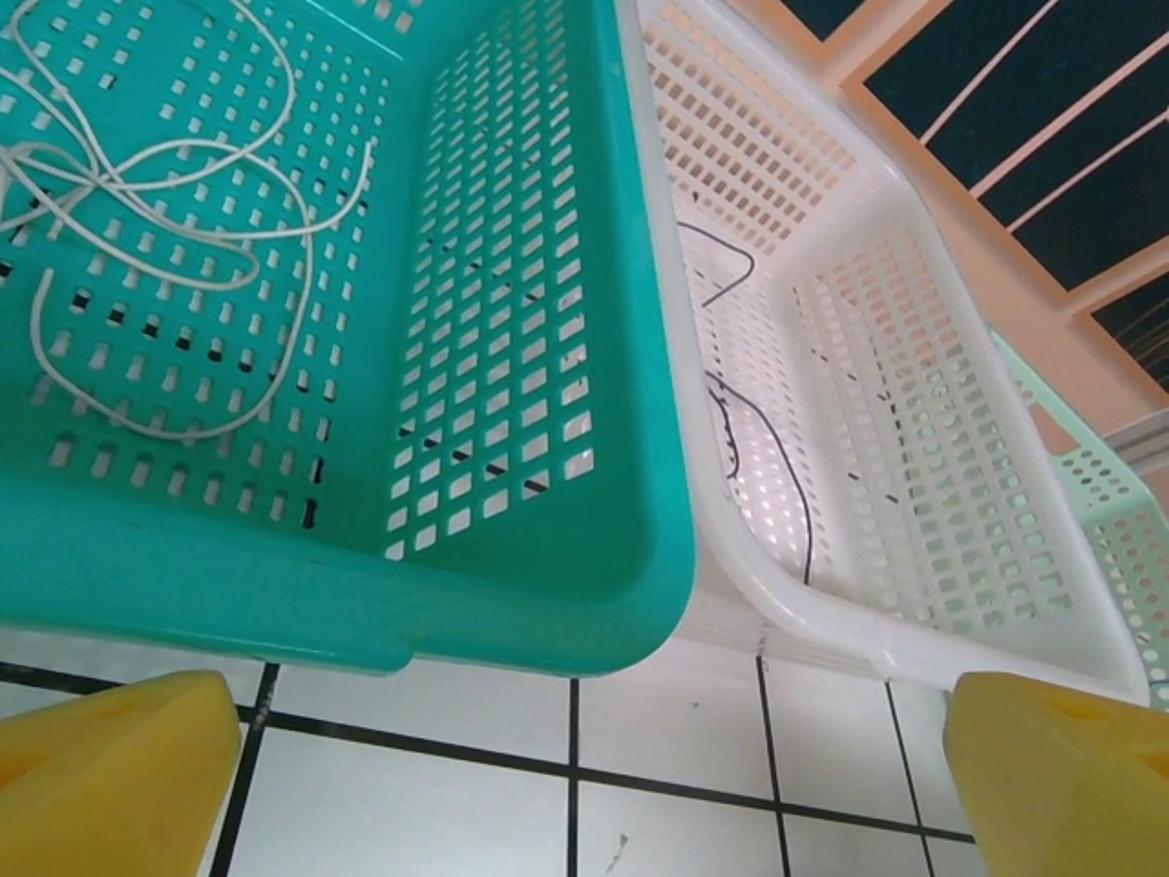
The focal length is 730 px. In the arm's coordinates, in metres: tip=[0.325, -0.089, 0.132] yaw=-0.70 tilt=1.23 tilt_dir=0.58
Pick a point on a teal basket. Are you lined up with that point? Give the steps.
Teal basket: at (368, 605)
Spot straight below the gripper: (265, 837)
Offset right in the image ≈ -0.025 m (measured in the arm's xy plane; from this camera angle, the point appears right of the landing spot)
Offset up in the image ≈ 0.014 m
Image right, in the arm's axes = (cos(yaw), sin(yaw)) = (cos(-0.70), sin(-0.70)) = (0.765, -0.644)
Image up, in the arm's axes = (-sin(yaw), cos(yaw)) = (0.644, 0.765)
Move = offset right · image right + offset up · image up = -0.025 · (0.765, -0.644) + 0.014 · (0.644, 0.765) = (-0.010, 0.027) m
New position = tip + move = (0.325, -0.089) + (-0.010, 0.027) = (0.315, -0.062) m
Distance to move = √((-0.010)² + 0.027²) = 0.029 m
Lined up (within 0.02 m)? 0.029 ≥ 0.02, so no
